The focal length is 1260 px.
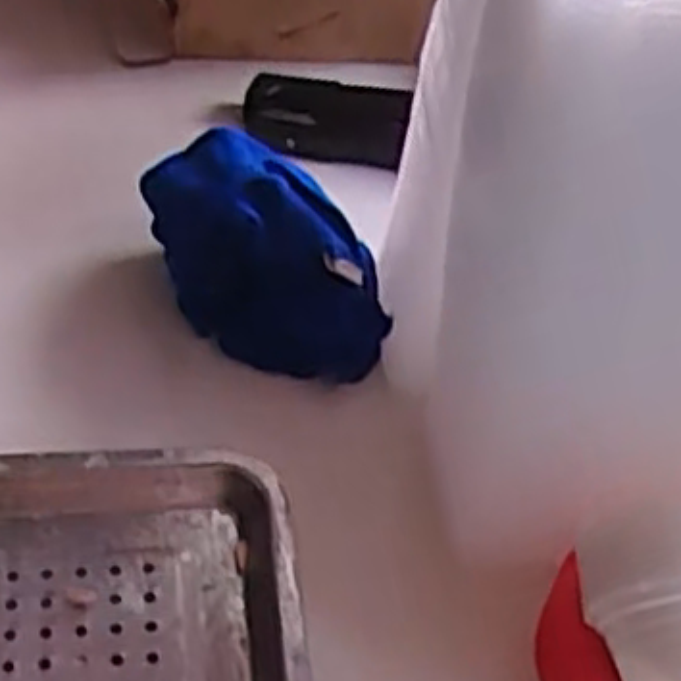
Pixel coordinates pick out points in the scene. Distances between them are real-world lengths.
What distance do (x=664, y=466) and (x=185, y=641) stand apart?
9.94 inches

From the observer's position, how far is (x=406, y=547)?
2.239ft

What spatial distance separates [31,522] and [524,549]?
0.821 ft

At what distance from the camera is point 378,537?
2.270 ft

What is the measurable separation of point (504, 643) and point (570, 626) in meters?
0.04

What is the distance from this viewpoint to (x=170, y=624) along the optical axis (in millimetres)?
577

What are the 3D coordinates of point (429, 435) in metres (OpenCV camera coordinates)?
(0.050, 0.054, 0.709)

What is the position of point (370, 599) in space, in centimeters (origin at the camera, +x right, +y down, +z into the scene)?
(1.6, 13.8, 66.3)

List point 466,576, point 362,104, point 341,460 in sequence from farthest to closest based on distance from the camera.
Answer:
point 362,104
point 341,460
point 466,576

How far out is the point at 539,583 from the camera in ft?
2.07

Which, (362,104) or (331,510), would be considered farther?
(362,104)

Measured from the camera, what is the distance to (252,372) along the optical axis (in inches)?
29.40

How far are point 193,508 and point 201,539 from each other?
18mm

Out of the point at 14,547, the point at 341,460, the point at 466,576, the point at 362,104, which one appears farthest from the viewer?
the point at 362,104

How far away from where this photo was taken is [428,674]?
0.62m

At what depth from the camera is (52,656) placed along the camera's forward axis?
0.56m

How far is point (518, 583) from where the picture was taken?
0.64m

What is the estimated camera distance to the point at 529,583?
0.63 m

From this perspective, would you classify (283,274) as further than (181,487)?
Yes

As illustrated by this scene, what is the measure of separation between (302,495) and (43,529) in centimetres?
16.5

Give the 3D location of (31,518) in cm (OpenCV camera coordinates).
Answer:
(-15.0, 8.7, 60.7)

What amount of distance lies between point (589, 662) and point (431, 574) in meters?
0.11

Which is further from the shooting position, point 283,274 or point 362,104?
point 362,104
